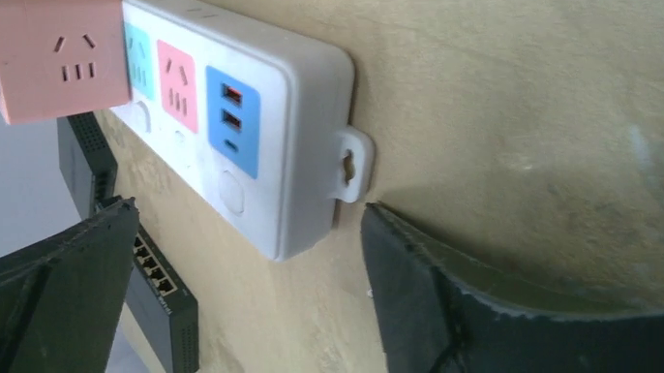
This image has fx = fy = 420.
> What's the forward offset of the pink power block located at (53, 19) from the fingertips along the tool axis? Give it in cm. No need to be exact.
Looking down the gripper's axis, the fingertips are behind the pink power block located at (53, 19) by 9cm.
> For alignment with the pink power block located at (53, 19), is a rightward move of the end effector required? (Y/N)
N
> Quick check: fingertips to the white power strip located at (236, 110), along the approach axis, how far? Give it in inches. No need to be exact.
Ignoring sideways offset, the white power strip located at (236, 110) is ahead of the fingertips along the gripper's axis by 1in.
